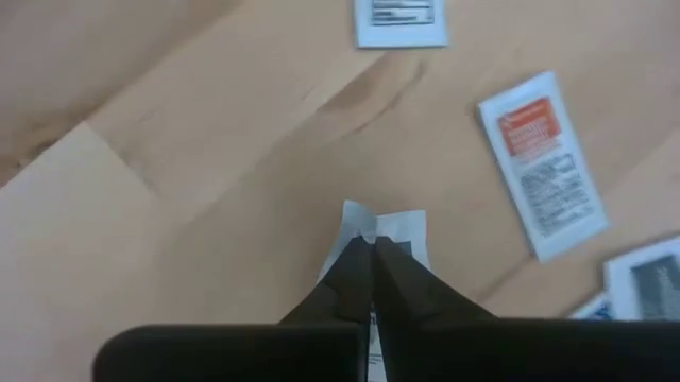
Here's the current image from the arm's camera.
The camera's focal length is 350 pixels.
If the white packet located at (x=408, y=227) is dragged toward the red-print packet located at (x=542, y=160), which side of the white packet located at (x=408, y=227) leads, right or left? Answer: right
If the white packet located at (x=408, y=227) drifted to the right in the image and the red-print packet located at (x=542, y=160) didn't move, would the two get closer horizontally? Answer: yes
Turn the image a quarter turn anticlockwise: which of the red-print packet located at (x=542, y=160) or the white packet located at (x=408, y=227) is then nearer the right-hand edge? Answer: the white packet
With y pointing up, when moving the mouse from the red-print packet located at (x=542, y=160) to the white packet located at (x=408, y=227), is the vertical offset positive or negative? Answer: negative
